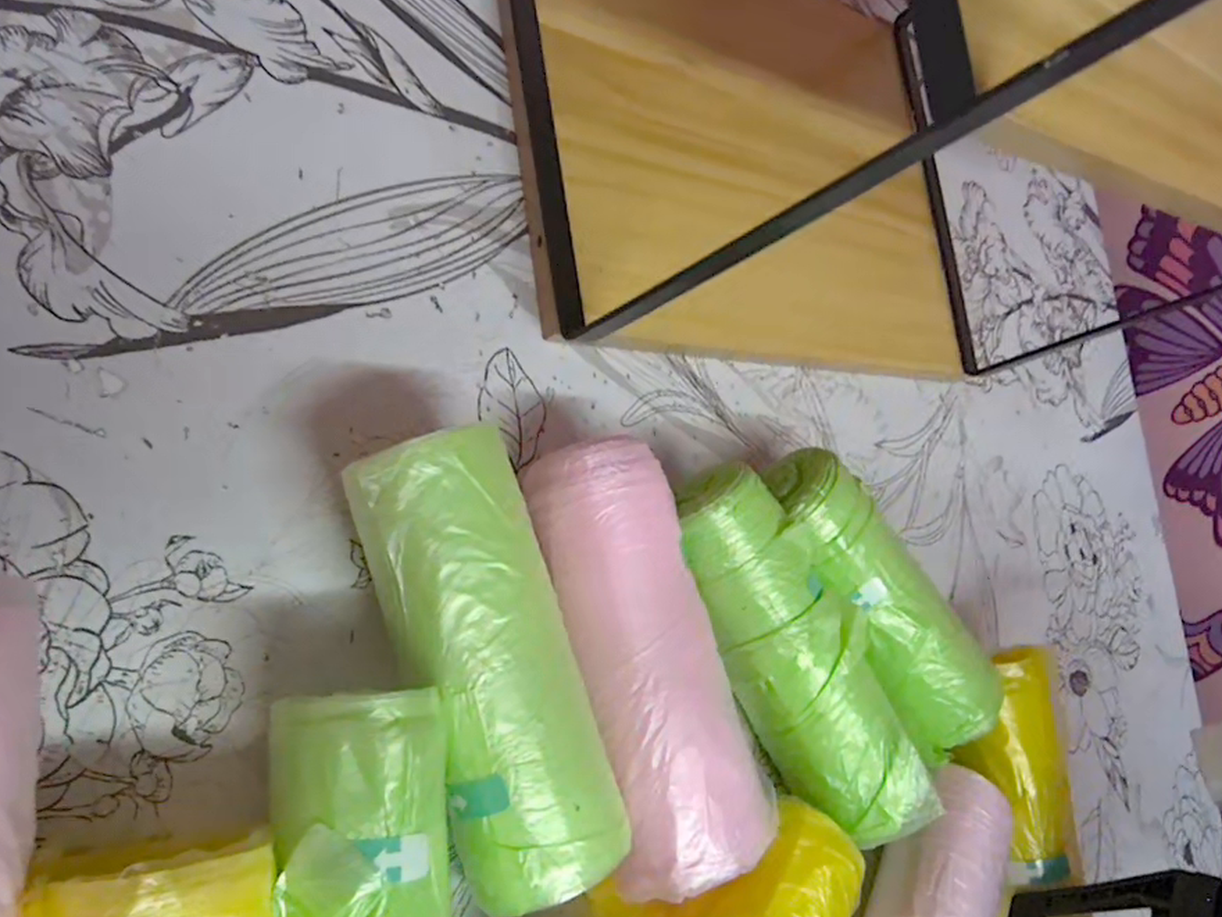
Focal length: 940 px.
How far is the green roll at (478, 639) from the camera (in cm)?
25.1
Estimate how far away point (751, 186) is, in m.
0.435
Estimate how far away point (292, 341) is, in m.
0.292
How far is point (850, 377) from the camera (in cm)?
47.8
